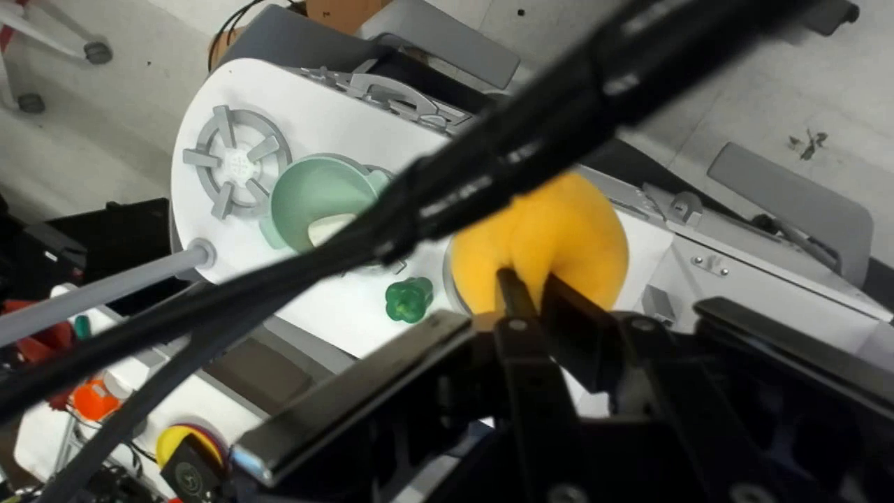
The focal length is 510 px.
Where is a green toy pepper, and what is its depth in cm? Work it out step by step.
Location: (408, 294)
Opposite edges: (385, 300), (431, 300)
Apparent size = 431 - 385 = 46 px
True size ≈ 5.0 cm
Depth = focal length × true size / apparent size = 510 × 5.0 / 46 = 55.4 cm
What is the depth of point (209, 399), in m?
1.059
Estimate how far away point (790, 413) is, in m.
0.100
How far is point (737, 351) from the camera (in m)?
0.113
